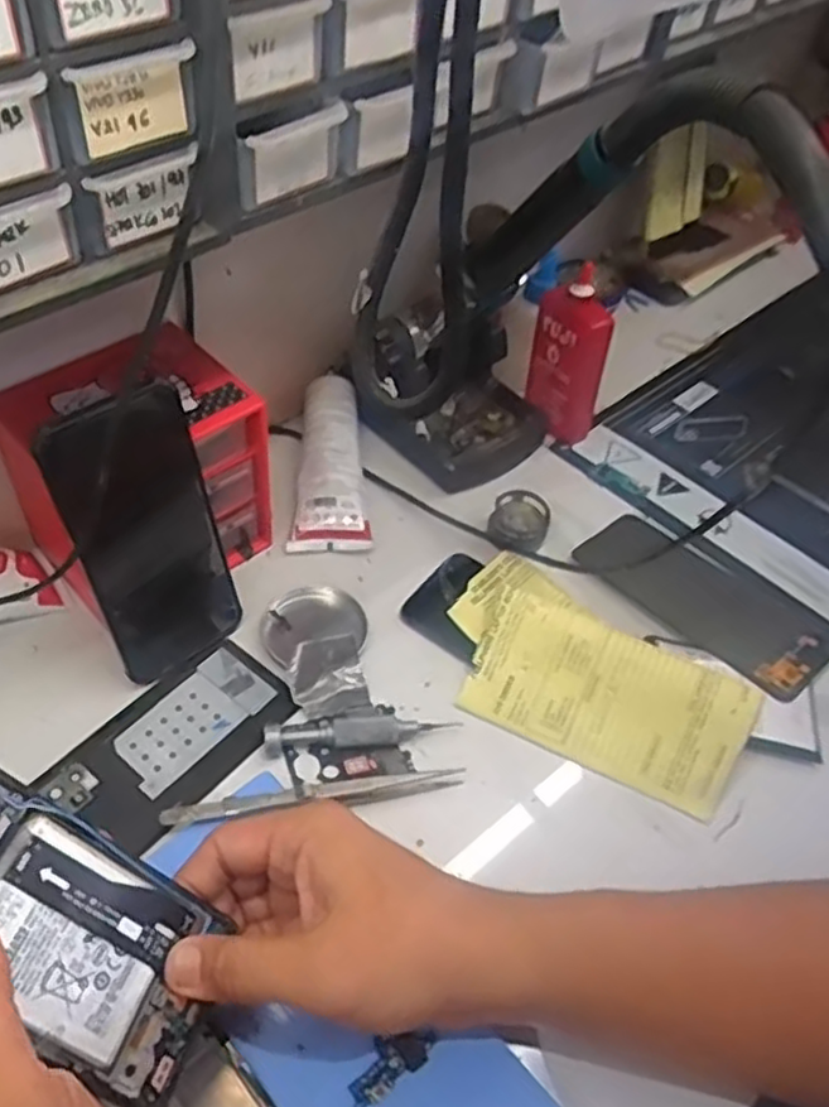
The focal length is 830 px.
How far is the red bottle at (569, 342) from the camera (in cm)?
59.7
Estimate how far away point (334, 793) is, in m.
0.424
